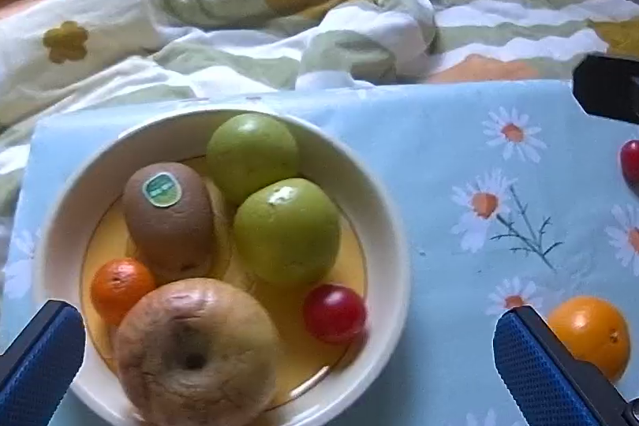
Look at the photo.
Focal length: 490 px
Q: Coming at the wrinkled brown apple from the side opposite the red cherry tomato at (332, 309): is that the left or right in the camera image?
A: left
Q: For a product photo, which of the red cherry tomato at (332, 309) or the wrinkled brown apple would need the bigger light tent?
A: the wrinkled brown apple
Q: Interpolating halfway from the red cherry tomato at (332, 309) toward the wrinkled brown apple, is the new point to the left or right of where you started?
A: left
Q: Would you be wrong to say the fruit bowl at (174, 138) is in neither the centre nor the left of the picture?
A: yes
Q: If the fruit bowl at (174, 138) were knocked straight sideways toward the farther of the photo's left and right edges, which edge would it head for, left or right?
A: right
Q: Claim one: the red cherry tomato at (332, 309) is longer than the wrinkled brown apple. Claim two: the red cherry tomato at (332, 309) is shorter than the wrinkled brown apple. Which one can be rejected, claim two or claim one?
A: claim one
